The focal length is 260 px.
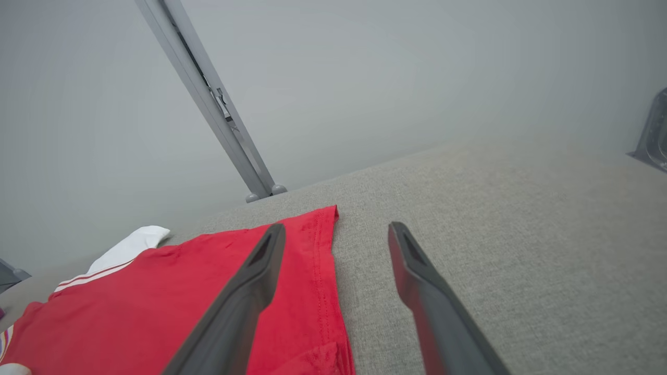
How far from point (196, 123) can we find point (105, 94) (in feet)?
0.65

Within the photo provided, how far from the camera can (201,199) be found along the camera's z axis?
0.71m

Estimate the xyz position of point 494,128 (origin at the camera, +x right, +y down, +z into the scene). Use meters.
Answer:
(0.380, -0.186, 0.599)

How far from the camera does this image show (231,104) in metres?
0.58

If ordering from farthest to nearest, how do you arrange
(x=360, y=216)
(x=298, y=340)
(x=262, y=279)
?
(x=360, y=216) > (x=298, y=340) > (x=262, y=279)

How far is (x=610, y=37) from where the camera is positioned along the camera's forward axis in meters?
0.48

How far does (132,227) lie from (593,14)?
122.8 cm

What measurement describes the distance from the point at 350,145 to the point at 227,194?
0.36 m

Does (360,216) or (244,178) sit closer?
(360,216)

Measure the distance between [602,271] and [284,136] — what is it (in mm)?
587

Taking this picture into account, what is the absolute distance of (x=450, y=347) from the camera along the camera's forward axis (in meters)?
0.06

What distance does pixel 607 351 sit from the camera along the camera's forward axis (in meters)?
0.13

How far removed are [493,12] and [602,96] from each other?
13.34 inches

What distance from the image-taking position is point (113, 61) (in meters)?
0.51

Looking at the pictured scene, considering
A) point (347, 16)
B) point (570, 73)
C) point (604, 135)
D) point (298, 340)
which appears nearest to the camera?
point (298, 340)

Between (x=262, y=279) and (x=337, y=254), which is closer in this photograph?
(x=262, y=279)

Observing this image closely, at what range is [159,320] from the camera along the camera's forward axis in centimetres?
23.5

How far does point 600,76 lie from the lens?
526mm

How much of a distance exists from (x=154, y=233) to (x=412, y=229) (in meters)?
0.37

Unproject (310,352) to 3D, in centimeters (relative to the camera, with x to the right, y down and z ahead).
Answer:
(-1.4, 9.4, 16.4)

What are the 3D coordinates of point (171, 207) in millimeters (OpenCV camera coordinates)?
(-459, 0, 724)

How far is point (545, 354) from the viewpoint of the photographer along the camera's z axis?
0.14 m
